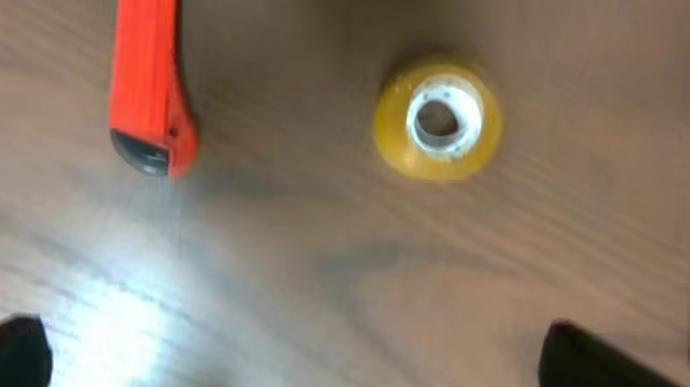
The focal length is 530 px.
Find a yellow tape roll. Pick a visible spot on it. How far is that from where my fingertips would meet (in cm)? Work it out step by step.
Where the fingertips would meet: at (284, 347), depth ≈ 9.5 cm
Yellow tape roll: at (438, 114), depth ≈ 26.0 cm
Ahead = object depth - fingertip depth = 26.0 - 9.5 = 16.5 cm
Right of the fingertips ≈ 7.4 cm
Down from the fingertips ≈ -5.7 cm
Total distance = √(ahead² + right² + down²) = √(16.5² + 7.4² + (-5.7)²) = 19.0 cm
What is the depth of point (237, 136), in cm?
24.7
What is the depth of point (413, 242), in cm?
25.7
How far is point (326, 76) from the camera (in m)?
0.253
